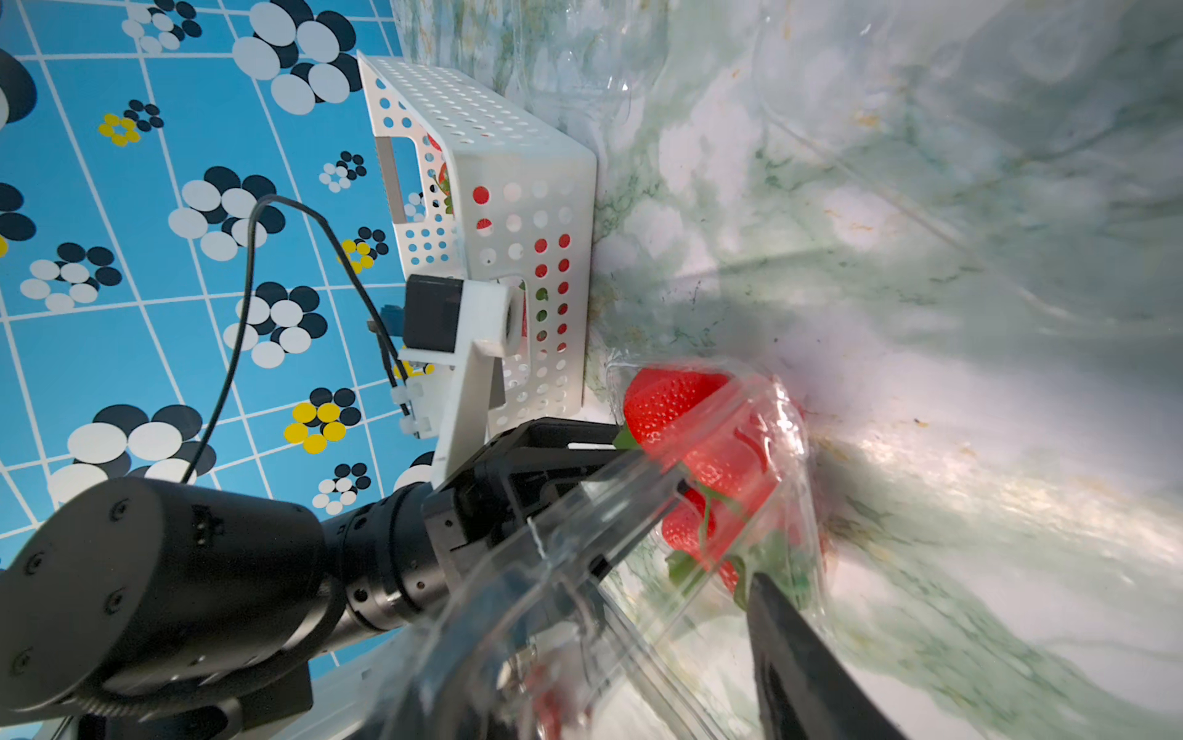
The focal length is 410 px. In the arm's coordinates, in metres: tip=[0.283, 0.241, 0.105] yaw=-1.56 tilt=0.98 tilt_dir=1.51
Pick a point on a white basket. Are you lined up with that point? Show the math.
White basket: pixel (519, 171)
Going straight down, the gripper lands at: (841, 455)
Error right in the image ≈ -0.154 m
Error up in the image ≈ 0.086 m
Image right, in the arm's axes = (cos(yaw), sin(yaw)) = (cos(-1.56), sin(-1.56)) = (0.011, -1.000)
Image up, in the arm's axes = (-sin(yaw), cos(yaw)) = (1.000, 0.011)
Move = error right · image right + error up · image up = -0.154 · (0.011, -1.000) + 0.086 · (1.000, 0.011) = (0.084, 0.155) m
Target = tip + move = (0.283, 0.241) + (0.084, 0.155) = (0.367, 0.396) m
Distance to move = √(0.084² + 0.155²) = 0.176 m
Lined up (within 0.02 m)? 0.176 ≥ 0.02, so no
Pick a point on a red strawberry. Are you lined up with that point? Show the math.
Red strawberry: pixel (663, 394)
Going straight down, the gripper lands at: (841, 455)
Error right in the image ≈ -0.056 m
Error up in the image ≈ 0.008 m
Image right, in the arm's axes = (cos(yaw), sin(yaw)) = (cos(-1.56), sin(-1.56)) = (0.011, -1.000)
Image up, in the arm's axes = (-sin(yaw), cos(yaw)) = (1.000, 0.011)
Move = error right · image right + error up · image up = -0.056 · (0.011, -1.000) + 0.008 · (1.000, 0.011) = (0.007, 0.056) m
Target = tip + move = (0.283, 0.241) + (0.007, 0.056) = (0.290, 0.297) m
Distance to move = √(0.007² + 0.056²) = 0.056 m
Lined up (within 0.02 m)? 0.056 ≥ 0.02, so no
